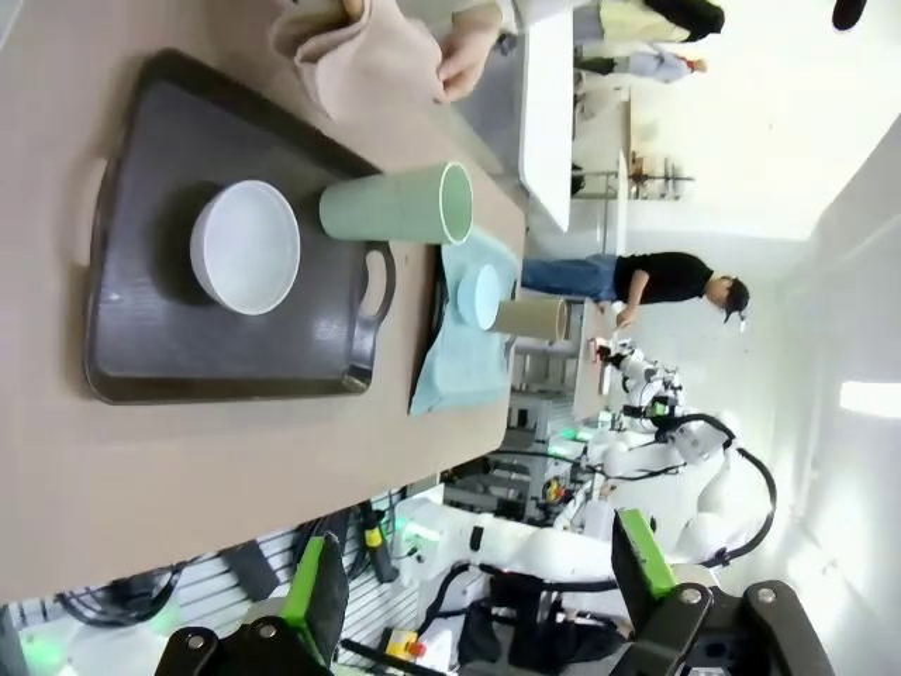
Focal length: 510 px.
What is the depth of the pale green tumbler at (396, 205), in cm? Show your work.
Physical size ≈ 7.1 cm
Endpoints: (396, 173), (396, 240)
Size in pixels = 240 - 173 = 67 px
Distance = focal length · physical size / size in pixels = 510 · 7.1 / 67 = 54.0 cm
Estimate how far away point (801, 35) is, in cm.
254.2
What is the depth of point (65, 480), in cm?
33.0
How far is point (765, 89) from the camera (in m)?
2.82
